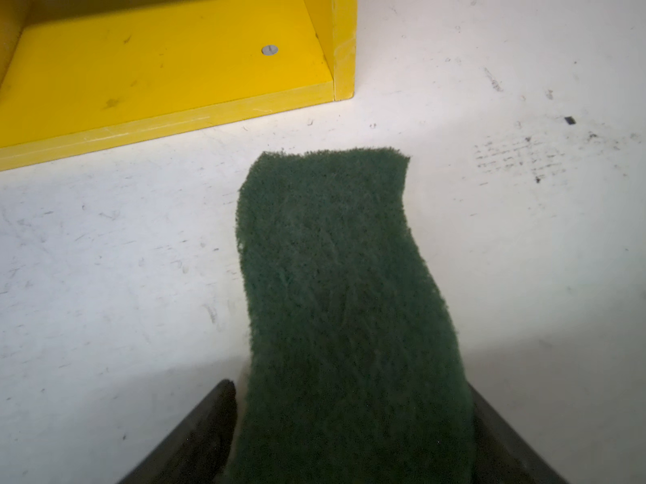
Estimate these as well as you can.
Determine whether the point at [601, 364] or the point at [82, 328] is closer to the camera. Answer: the point at [601, 364]
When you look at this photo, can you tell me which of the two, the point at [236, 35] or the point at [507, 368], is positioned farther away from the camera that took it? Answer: the point at [236, 35]
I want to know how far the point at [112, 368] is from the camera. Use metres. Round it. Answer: about 0.11 meters
